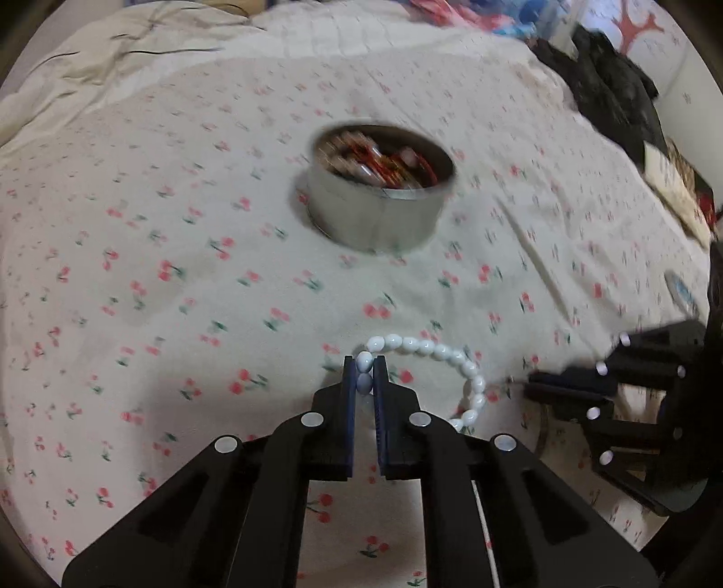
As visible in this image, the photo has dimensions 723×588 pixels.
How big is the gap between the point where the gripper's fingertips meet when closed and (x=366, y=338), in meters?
0.018

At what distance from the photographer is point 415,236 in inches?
6.82

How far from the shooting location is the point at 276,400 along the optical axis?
12.4cm

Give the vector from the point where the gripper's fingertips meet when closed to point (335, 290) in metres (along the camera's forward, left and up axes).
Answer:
(0.019, 0.013, 0.037)

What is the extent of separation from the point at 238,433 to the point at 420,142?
0.225 m

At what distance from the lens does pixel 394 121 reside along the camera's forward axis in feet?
0.814

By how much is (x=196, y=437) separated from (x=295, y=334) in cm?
7.6

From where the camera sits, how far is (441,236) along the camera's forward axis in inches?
7.45

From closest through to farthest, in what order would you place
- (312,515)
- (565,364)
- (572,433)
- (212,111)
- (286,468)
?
(286,468)
(312,515)
(572,433)
(565,364)
(212,111)

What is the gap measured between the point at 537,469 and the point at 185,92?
46.7 centimetres

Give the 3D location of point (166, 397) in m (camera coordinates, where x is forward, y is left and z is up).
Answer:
(0.113, 0.101, -0.054)

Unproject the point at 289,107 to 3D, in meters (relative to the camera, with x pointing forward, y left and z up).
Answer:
(0.247, 0.076, 0.203)

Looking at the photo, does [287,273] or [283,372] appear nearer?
[283,372]

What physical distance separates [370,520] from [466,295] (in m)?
0.136

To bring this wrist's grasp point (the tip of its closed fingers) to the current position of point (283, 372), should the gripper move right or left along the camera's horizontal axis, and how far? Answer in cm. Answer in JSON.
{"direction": "left", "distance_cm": 3.7}

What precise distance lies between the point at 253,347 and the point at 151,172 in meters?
0.183

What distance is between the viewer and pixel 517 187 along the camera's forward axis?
0.226 metres

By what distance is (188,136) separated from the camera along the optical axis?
19.8cm

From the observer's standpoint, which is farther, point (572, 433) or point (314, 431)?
point (572, 433)

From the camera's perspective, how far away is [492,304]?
0.166 metres

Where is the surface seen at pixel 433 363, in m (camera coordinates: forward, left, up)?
(0.145, -0.040, -0.037)

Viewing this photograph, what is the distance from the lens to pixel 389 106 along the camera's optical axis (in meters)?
0.265

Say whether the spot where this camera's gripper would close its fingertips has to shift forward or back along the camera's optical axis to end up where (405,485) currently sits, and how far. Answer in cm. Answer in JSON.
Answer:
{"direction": "back", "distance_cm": 2.1}

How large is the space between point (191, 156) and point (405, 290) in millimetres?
209

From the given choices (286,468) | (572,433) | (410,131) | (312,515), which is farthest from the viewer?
(410,131)

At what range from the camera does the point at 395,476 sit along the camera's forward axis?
6.7cm

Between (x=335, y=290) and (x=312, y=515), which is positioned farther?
(x=335, y=290)
